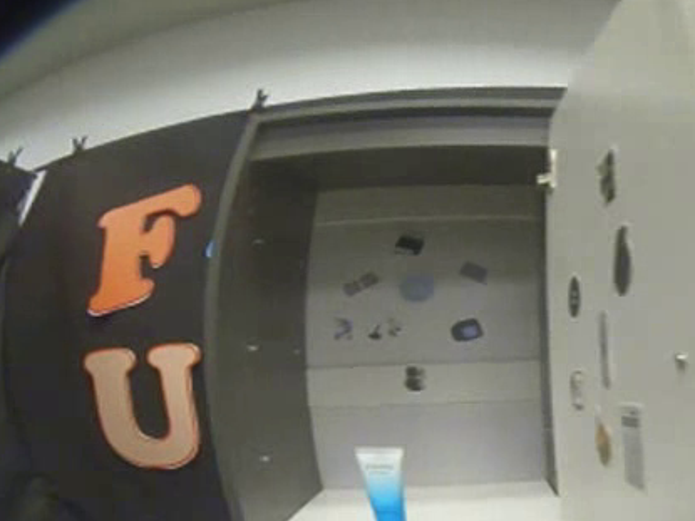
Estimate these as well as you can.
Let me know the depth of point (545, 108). 645 millimetres or so.
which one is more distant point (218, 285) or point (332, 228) point (332, 228)
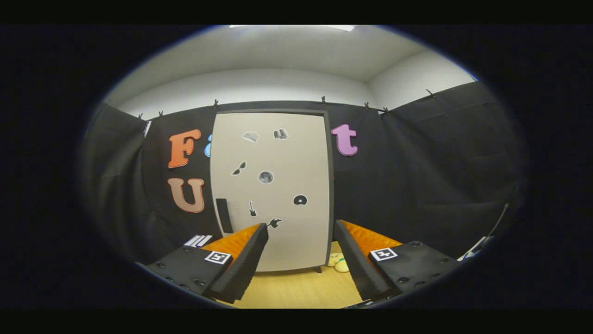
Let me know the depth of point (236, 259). 78 millimetres or so.
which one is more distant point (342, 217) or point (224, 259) point (342, 217)
